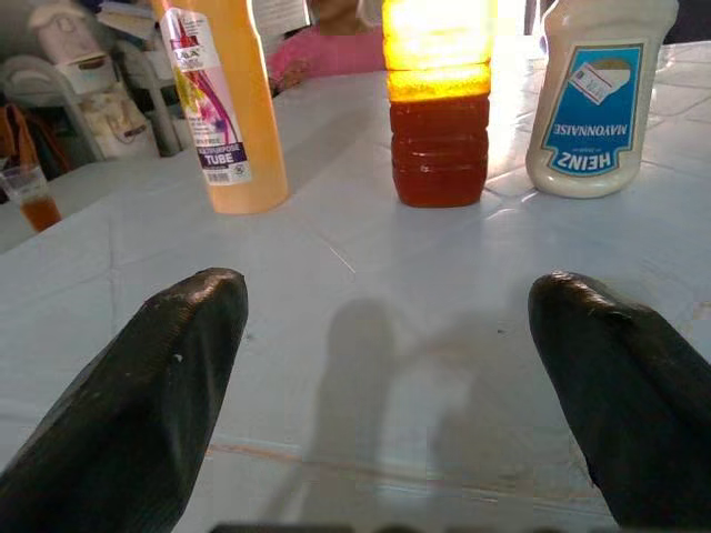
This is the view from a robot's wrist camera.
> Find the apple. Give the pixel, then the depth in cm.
No apple in this image.
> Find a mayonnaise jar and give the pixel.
(600, 96)
